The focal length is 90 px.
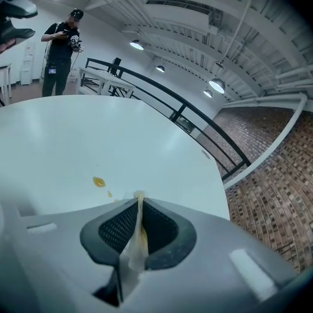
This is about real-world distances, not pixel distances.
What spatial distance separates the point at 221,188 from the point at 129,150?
0.32 meters

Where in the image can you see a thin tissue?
[134, 245]

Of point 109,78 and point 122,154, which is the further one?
point 109,78

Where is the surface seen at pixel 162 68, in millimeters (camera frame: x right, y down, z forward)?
(453, -4140, 3385)

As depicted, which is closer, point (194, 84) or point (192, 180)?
point (192, 180)

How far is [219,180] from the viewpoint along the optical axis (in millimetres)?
320

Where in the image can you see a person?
(60,50)

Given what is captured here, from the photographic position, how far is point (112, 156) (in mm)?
134

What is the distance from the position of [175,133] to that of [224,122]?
12.356ft

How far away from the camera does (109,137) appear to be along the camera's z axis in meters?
0.16

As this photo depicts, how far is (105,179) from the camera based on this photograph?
0.340 ft

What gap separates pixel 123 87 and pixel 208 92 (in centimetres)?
401.3

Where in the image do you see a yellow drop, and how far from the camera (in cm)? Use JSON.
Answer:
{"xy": [99, 182], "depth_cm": 9.6}

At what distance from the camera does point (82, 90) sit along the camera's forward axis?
148.5 cm

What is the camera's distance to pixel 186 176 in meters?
0.21

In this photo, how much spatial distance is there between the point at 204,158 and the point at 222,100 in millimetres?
5540

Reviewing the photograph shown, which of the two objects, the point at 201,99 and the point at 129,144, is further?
the point at 201,99

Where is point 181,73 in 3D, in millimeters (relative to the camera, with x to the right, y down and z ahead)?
(1491, -4349, 3832)

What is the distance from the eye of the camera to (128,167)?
139 mm

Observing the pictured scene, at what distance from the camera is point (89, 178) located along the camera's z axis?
0.09m
